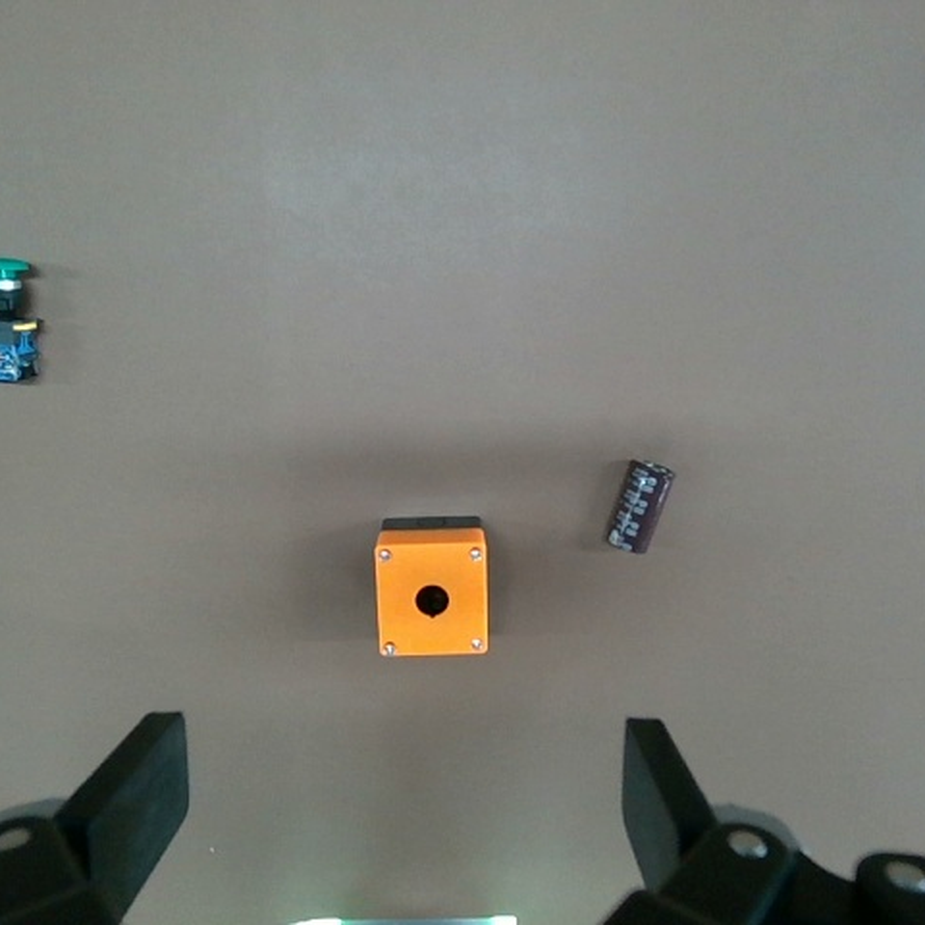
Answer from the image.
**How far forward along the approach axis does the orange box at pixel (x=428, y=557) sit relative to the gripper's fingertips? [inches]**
12.4in

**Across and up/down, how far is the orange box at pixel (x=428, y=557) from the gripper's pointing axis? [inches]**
left 0.3in, down 1.4in

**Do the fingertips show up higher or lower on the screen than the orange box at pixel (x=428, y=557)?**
lower

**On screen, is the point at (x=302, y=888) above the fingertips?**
no

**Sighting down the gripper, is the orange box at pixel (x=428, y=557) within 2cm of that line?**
no

